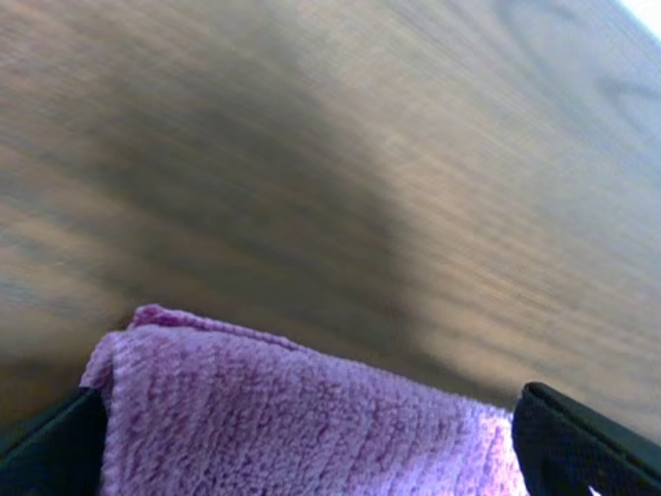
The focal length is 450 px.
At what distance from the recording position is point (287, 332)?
0.424 feet

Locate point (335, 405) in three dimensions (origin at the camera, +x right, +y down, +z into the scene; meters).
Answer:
(0.001, 0.040, 0.114)

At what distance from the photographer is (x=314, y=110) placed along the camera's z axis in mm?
154

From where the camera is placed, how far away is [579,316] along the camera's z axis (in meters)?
0.217

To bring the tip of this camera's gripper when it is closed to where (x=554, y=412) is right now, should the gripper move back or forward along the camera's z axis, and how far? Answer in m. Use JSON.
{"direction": "back", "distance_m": 0.017}

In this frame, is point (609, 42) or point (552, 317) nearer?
point (552, 317)

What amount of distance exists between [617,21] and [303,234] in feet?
1.082

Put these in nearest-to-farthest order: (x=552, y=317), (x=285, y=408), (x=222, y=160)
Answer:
(x=285, y=408)
(x=222, y=160)
(x=552, y=317)

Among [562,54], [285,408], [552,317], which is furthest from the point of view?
[562,54]

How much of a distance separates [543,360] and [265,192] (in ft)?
0.458

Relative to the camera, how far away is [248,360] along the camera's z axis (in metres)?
0.105

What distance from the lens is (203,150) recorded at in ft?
0.417

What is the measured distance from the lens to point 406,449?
0.409 feet

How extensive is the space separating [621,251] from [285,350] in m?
0.221

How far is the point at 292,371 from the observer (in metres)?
0.111

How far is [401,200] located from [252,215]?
0.202ft

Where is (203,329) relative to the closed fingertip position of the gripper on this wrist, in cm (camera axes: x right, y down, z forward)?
(-2.5, -1.3, 1.8)

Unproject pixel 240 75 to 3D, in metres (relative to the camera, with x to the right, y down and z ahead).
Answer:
(-0.029, -0.055, 0.140)

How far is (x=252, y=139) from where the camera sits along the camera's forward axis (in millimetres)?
137

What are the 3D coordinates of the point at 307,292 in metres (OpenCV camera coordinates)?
(-0.007, 0.014, 0.136)

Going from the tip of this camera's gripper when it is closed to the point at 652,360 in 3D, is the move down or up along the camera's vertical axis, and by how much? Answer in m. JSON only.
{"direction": "down", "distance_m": 0.026}

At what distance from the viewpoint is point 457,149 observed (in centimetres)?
19.4

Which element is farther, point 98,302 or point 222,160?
point 222,160

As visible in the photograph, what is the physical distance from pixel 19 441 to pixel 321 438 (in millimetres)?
66

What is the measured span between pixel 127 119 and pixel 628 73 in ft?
1.123

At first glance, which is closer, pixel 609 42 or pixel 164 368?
pixel 164 368

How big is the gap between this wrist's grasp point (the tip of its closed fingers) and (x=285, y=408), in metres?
0.013
